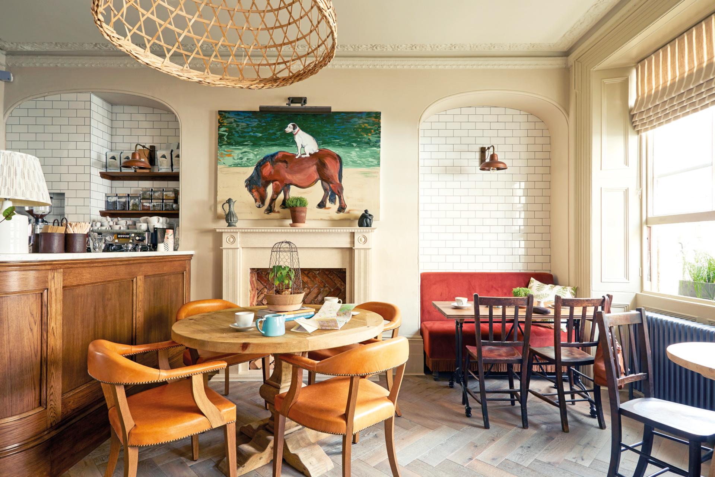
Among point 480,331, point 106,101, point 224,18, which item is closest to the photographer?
point 480,331

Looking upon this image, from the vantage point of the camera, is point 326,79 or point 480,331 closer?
point 480,331

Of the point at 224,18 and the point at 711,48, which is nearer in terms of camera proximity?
the point at 711,48

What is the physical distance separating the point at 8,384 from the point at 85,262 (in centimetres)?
75

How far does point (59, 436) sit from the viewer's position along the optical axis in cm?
217

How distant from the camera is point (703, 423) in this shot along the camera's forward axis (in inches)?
66.4

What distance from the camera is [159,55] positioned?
394cm

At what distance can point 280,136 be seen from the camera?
13.2ft

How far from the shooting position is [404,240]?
4031mm

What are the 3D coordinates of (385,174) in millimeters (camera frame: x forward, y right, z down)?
(4043, 306, -682)

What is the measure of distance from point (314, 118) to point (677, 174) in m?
3.40

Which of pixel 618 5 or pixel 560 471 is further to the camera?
pixel 618 5

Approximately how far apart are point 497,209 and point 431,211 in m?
0.78

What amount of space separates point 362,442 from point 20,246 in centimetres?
237

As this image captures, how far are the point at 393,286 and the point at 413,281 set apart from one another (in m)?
0.22

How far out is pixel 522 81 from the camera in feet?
13.3

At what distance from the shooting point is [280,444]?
1982 millimetres

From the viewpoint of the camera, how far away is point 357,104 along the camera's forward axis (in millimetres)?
4051

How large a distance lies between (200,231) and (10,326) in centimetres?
210

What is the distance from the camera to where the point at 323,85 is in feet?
13.3

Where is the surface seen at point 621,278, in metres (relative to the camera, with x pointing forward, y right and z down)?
(3.61, 2.53, 0.38)

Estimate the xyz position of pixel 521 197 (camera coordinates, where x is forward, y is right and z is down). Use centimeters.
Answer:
(446, 194, -48)

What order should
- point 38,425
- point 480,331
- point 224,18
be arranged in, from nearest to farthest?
point 38,425 < point 480,331 < point 224,18
